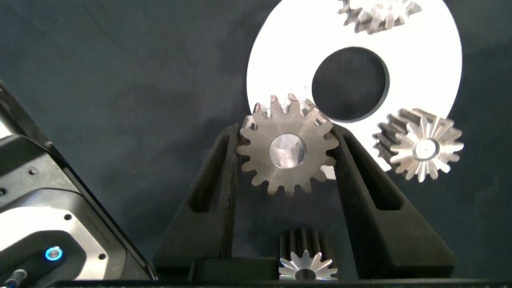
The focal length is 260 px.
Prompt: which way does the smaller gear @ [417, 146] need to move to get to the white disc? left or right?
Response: left

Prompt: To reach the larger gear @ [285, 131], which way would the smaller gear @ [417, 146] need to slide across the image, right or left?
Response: left

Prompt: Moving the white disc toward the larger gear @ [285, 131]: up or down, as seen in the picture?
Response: down

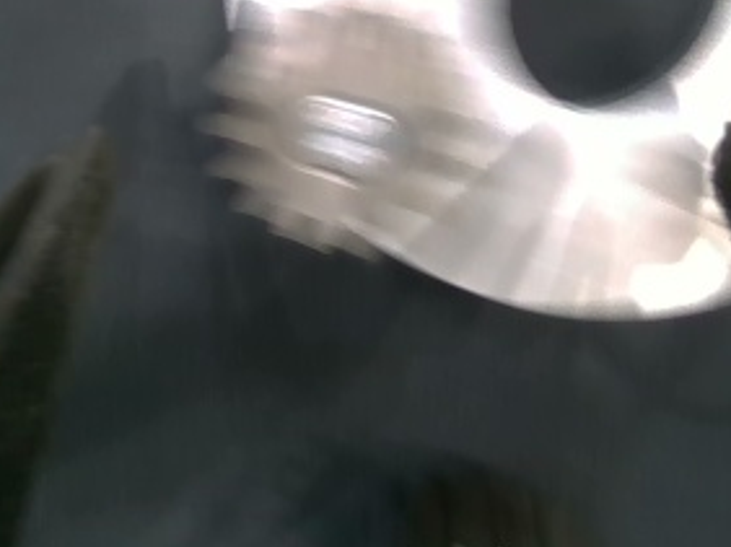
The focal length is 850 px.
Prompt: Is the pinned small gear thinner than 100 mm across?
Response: Yep.

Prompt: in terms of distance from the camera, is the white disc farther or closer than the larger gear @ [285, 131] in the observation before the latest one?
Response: farther

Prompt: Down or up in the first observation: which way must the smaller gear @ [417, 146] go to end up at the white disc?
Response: up

